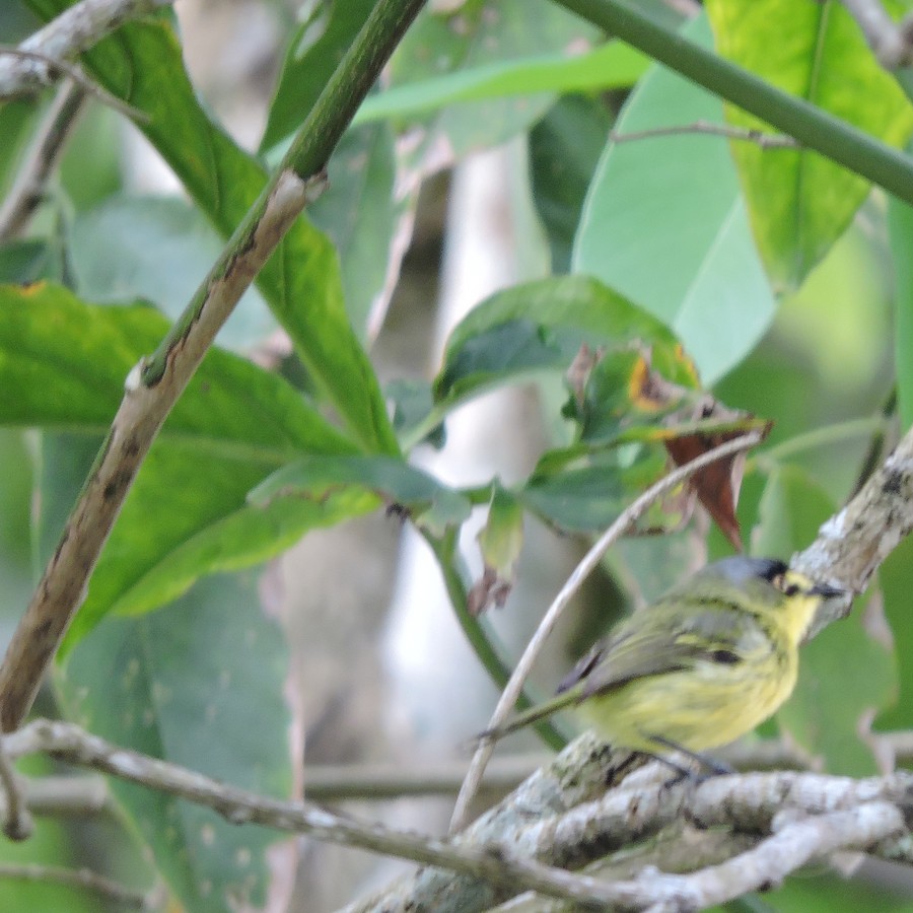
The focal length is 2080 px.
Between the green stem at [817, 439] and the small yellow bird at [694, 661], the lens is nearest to the small yellow bird.
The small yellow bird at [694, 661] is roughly 1.5 in across.
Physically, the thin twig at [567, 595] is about 4.1 in in length.
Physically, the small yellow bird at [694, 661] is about 3.6 in in length.
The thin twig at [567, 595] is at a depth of 17.1 in.
